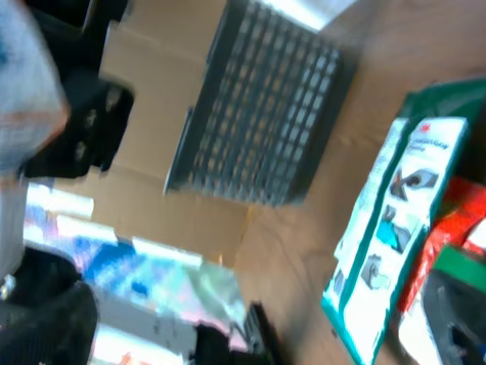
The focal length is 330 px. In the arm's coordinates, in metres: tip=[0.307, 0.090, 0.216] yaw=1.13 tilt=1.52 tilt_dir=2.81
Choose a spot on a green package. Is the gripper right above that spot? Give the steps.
Green package: pixel (398, 203)
Going straight down, the gripper lands: right of the picture
Gap right in the picture ≈ -0.043 m
Gap up in the picture ≈ 0.208 m
Picture right, in the arm's axes = (cos(yaw), sin(yaw)) = (cos(1.13), sin(1.13)) = (0.427, 0.904)
Picture up, in the arm's axes = (-sin(yaw), cos(yaw)) = (-0.904, 0.427)
Move = gap right × picture right + gap up × picture up = -0.043 × (0.427, 0.904) + 0.208 × (-0.904, 0.427) = (-0.206, 0.050) m
Goal = tip + move = (0.307, 0.090) + (-0.206, 0.050) = (0.101, 0.140) m
Length of the move = √((-0.206)² + 0.050²) = 0.212 m
Lined up (within 0.02 m)? 0.212 ≥ 0.02, so no
